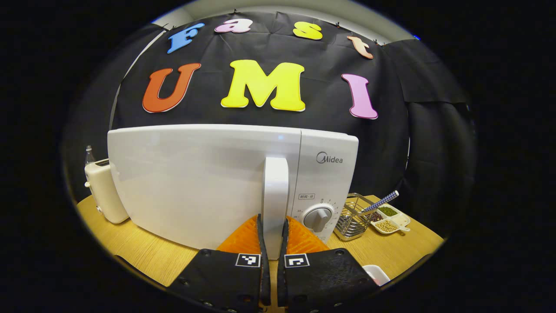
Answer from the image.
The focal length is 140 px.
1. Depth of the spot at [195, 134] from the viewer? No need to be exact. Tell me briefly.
The distance from the camera to the spot at [195, 134] is 12 cm.
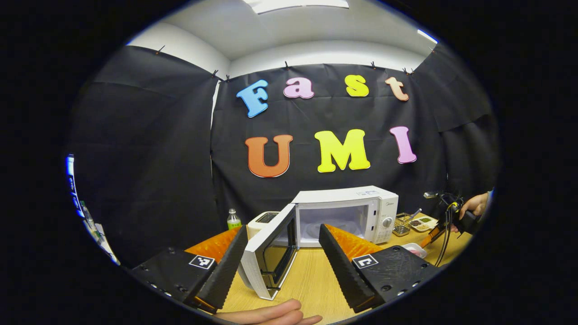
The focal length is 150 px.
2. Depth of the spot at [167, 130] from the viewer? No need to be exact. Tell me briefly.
The distance from the camera to the spot at [167, 130] is 63 cm.
